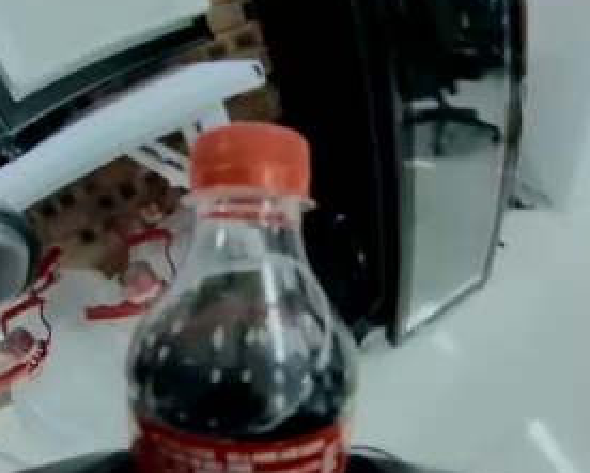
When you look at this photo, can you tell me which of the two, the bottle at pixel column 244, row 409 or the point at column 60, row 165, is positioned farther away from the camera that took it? point at column 60, row 165
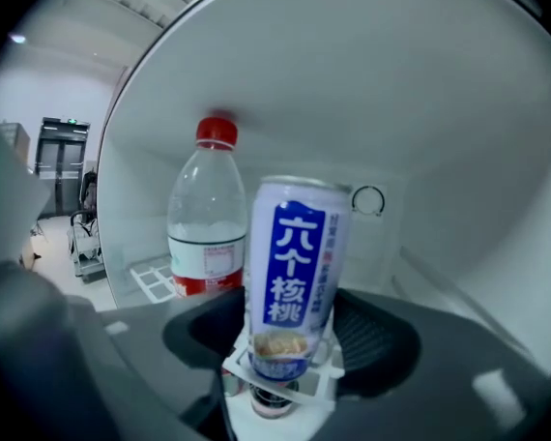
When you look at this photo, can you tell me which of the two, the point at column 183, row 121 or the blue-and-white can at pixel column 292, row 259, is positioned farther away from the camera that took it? point at column 183, row 121
